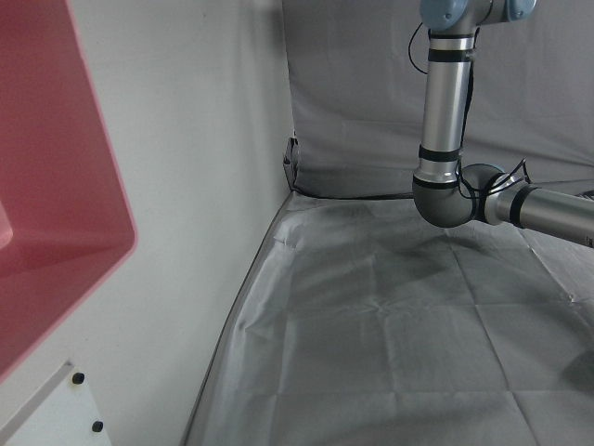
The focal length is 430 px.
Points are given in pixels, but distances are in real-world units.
direct distance the point at (x=105, y=255)–the point at (x=409, y=79) ... 1110 millimeters.
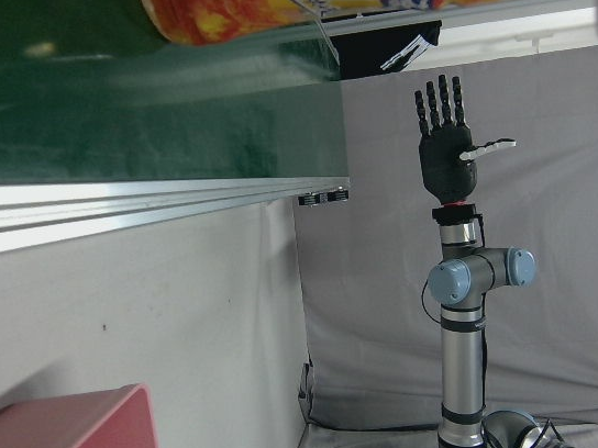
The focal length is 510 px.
direct distance the point at (x=296, y=242)–the point at (x=107, y=2) ... 1274 millimeters.
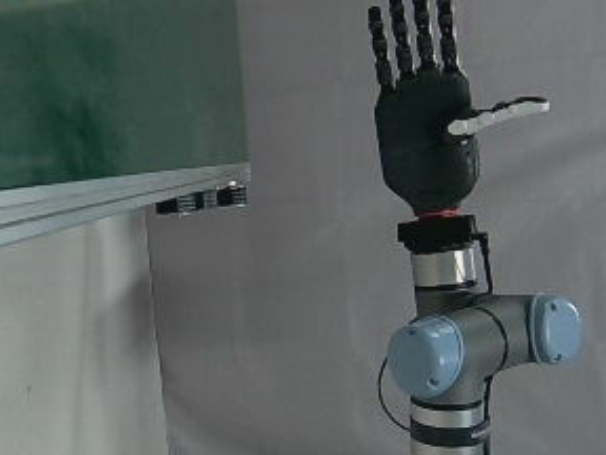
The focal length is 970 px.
direct distance the point at (x=49, y=310)–the point at (x=89, y=165) ... 586 millimeters.
